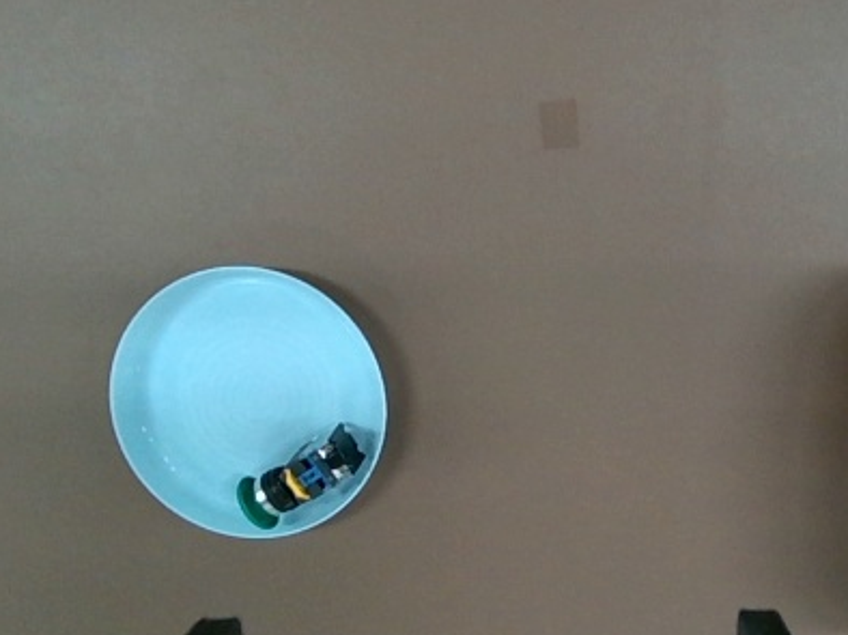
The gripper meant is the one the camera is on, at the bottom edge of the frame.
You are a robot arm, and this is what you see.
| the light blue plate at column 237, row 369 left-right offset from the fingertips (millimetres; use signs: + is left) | 200 |
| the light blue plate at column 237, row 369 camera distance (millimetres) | 561 |
